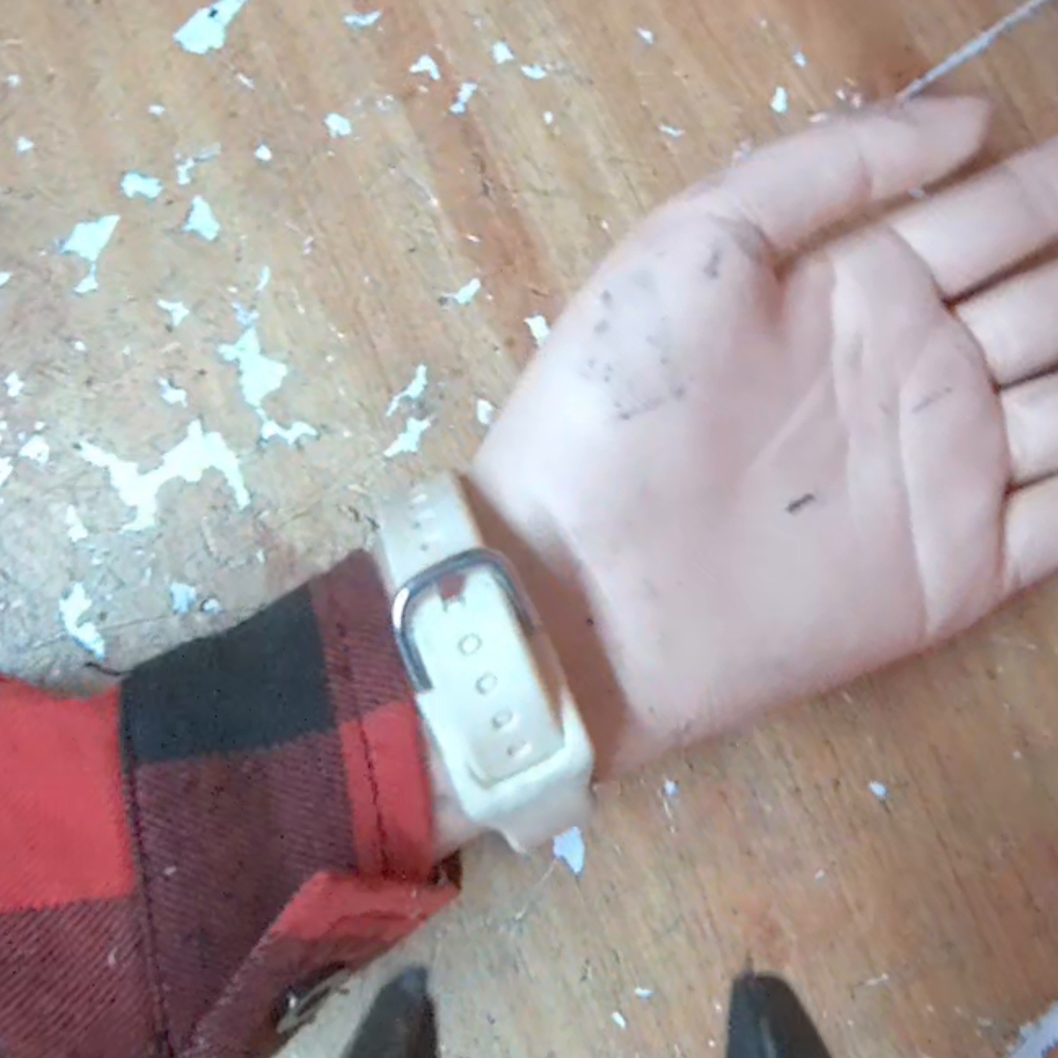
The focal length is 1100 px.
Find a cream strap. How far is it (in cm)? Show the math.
Location: (507, 737)
Edge pixels: (410, 682), (549, 646)
Size in the image = √((549 − 410)² + (682 − 646)²) = 144 px
Actual size ≈ 2.0 cm
Depth = focal length × actual size / size in the image = 1100 × 2.0 / 144 = 15.3 cm
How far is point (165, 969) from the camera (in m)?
0.151
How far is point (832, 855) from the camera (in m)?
0.208
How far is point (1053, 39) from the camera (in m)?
0.246
